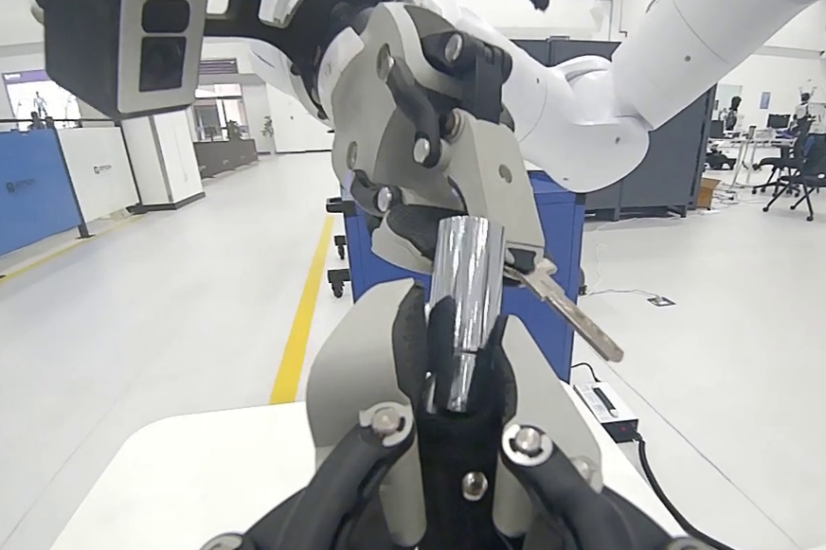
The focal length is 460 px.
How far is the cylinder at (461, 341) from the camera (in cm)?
11.6
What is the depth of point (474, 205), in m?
0.139
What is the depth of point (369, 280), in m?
1.150
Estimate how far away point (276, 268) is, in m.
3.306
